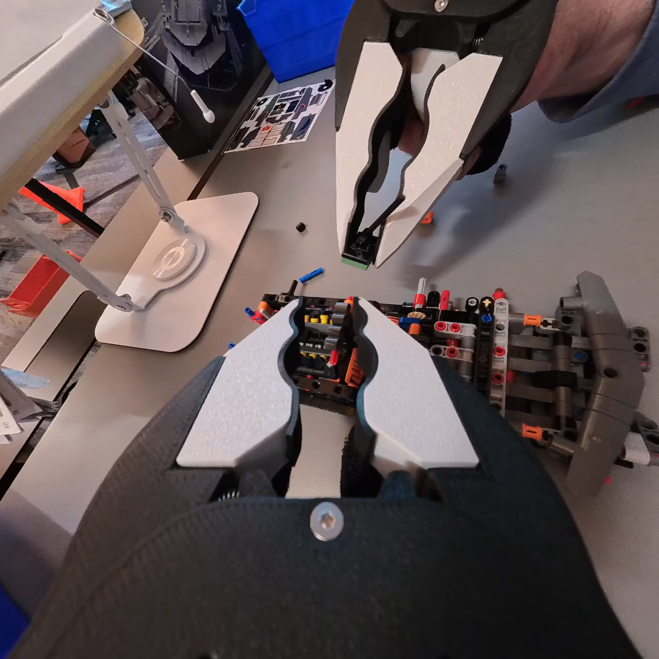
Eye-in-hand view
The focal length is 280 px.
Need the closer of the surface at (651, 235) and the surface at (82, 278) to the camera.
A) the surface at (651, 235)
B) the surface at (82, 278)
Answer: A)
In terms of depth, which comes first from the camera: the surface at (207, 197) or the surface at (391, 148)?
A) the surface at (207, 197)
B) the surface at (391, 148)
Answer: B)
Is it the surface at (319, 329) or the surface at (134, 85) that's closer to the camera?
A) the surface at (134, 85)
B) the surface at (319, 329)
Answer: B)
